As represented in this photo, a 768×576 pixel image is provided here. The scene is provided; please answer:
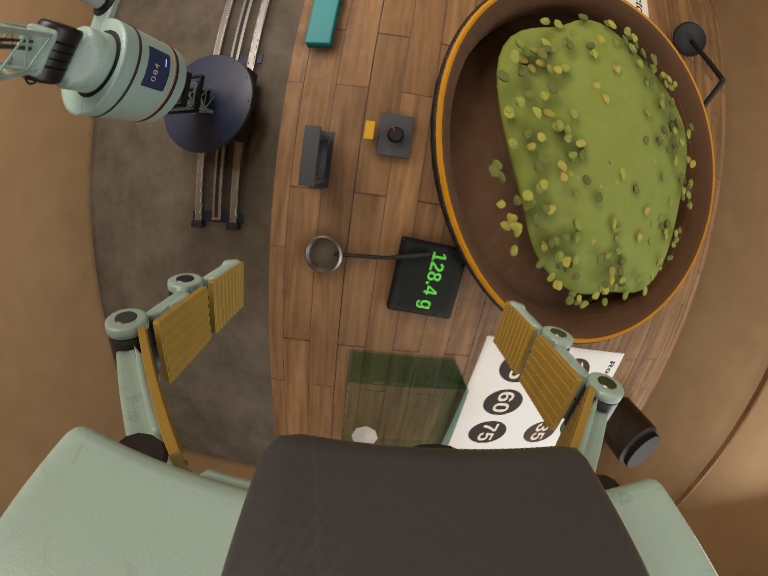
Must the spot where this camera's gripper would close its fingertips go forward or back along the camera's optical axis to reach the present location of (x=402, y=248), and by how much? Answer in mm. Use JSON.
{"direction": "forward", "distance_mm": 668}

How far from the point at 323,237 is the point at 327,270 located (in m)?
0.098

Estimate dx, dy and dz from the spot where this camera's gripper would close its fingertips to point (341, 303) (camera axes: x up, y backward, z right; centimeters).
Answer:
(-3.7, -75.4, -12.3)

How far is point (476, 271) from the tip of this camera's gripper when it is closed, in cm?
58.7

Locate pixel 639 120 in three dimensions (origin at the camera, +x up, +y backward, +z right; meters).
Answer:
(0.479, -0.607, 0.731)

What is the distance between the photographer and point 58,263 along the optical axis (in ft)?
4.014

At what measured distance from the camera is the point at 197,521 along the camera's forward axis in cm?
2.8

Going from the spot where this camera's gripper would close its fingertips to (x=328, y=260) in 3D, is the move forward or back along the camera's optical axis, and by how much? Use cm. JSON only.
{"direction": "forward", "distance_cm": 69.6}

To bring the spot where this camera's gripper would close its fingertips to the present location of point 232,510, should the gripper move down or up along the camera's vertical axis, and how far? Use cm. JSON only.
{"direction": "down", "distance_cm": 1.9}

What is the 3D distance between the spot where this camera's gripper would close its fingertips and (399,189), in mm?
705

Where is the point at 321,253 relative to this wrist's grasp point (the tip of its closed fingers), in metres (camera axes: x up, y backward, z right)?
(0.109, -0.690, -0.173)

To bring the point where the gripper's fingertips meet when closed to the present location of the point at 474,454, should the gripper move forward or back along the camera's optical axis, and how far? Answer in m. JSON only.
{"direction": "back", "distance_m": 0.181}

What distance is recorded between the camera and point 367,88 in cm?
74.4

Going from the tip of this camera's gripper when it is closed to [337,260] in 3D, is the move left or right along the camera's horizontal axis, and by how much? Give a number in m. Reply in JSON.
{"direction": "left", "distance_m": 0.125}

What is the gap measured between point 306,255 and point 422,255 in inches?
12.88

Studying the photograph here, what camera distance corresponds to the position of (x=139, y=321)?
102 millimetres

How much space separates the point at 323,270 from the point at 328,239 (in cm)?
9.5

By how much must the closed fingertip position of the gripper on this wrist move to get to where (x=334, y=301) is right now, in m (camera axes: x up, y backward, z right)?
(-0.031, -0.751, -0.144)

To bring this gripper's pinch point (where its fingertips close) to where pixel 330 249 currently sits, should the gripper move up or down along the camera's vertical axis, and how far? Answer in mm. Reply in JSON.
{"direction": "up", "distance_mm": 120}

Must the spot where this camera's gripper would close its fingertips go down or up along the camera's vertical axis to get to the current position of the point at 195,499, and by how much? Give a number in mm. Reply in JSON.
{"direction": "down", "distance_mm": 18}
